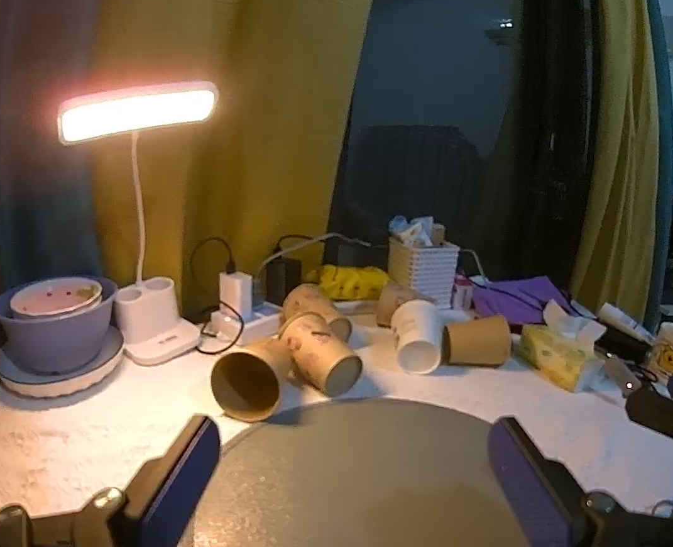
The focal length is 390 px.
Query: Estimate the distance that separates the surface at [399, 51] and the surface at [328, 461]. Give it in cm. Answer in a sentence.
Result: Measured point to point, the surface at [399, 51] and the surface at [328, 461] are 111.5cm apart.
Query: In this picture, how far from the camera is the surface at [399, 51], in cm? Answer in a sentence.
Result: The z-distance from the camera to the surface at [399, 51] is 102.0cm.
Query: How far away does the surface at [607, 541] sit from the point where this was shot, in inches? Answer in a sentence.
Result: Measured from the camera, the surface at [607, 541] is 1.9in away.
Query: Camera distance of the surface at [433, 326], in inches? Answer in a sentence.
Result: The estimated depth of the surface at [433, 326] from the camera is 19.0in.
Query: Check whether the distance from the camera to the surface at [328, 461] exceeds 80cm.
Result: No.
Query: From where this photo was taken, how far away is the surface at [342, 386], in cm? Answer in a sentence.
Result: In camera coordinates, the surface at [342, 386] has a depth of 41.2cm.
